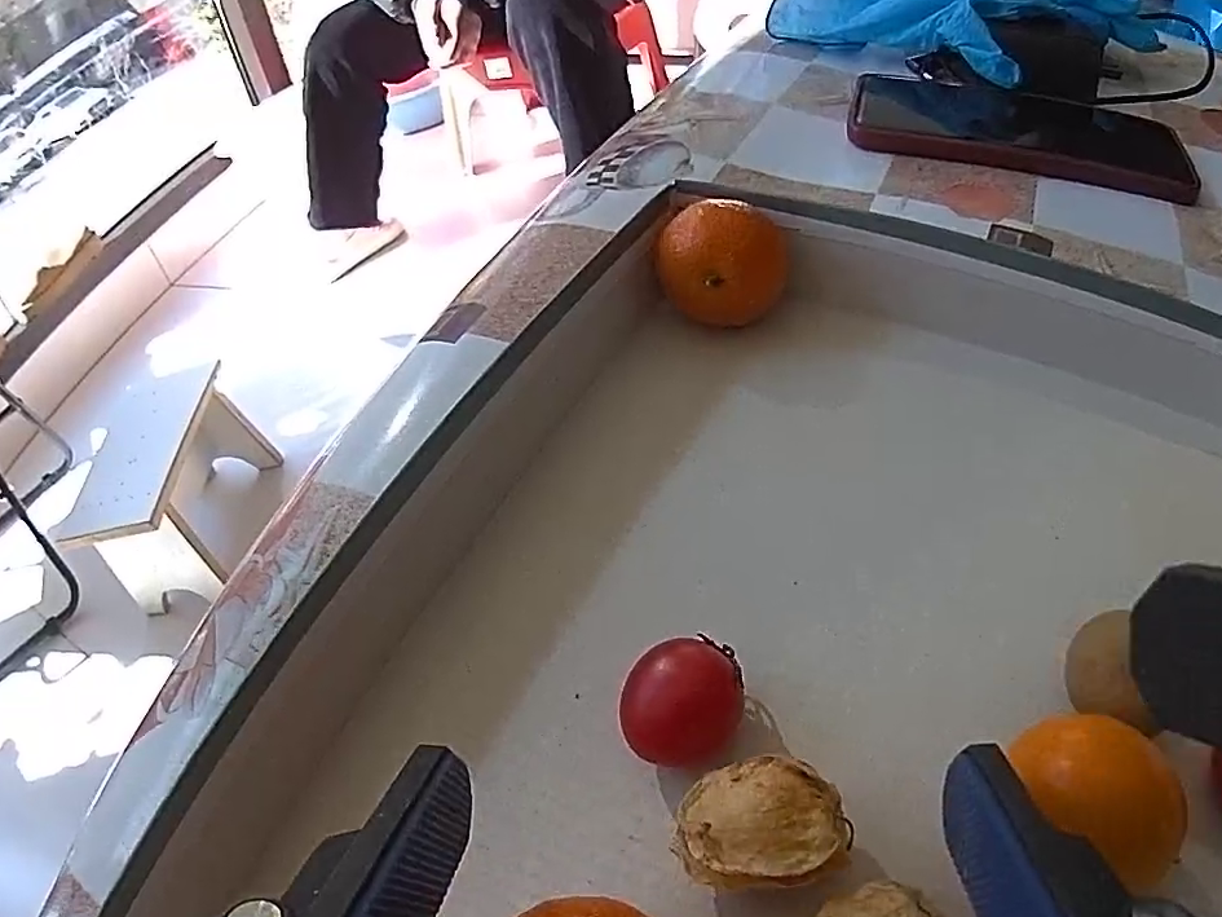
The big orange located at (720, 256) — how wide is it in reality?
0.039 m
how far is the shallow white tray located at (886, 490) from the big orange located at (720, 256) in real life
0.081 m
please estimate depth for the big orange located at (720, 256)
0.213 m
